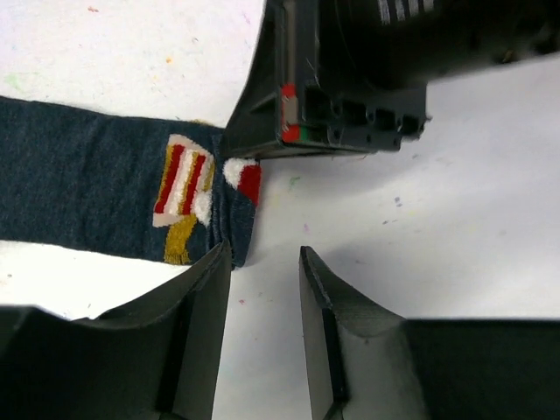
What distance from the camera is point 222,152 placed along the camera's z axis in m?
0.198

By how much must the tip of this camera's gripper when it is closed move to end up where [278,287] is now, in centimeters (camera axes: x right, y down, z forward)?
(0.6, 2.7, 5.6)

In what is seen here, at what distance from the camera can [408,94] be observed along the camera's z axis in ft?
0.474

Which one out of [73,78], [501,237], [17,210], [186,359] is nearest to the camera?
[186,359]

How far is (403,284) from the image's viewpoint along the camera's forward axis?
0.214m

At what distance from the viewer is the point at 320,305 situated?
0.272ft

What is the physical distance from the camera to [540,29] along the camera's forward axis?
85 millimetres

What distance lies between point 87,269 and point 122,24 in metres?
0.152

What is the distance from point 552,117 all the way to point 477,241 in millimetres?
110

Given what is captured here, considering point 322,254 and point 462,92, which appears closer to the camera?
point 322,254

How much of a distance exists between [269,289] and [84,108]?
0.151m

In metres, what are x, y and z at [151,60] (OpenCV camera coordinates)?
(-0.079, -0.094, 0.212)

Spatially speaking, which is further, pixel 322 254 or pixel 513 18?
pixel 322 254

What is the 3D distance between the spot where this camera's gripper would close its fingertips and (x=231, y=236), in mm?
49

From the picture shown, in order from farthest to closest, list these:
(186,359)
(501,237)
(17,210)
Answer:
(501,237) > (17,210) > (186,359)

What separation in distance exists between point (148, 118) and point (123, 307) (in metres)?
0.149

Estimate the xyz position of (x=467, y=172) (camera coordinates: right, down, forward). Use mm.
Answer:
(127, -27, 229)

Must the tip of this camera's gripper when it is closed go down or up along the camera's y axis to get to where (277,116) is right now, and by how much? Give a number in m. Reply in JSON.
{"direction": "up", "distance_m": 0.052}

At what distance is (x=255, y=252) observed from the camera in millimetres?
206

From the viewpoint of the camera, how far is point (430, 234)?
8.68 inches

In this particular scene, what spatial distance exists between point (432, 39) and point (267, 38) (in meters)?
0.081

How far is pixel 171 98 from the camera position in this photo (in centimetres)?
21.0

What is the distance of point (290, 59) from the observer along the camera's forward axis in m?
0.117

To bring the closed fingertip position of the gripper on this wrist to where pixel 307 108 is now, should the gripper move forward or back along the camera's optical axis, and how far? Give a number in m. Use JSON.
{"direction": "back", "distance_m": 0.035}

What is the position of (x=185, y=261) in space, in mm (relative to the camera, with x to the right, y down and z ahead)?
(-54, 28, 196)

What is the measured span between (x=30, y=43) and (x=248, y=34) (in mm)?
132

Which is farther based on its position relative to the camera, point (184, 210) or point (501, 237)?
point (501, 237)
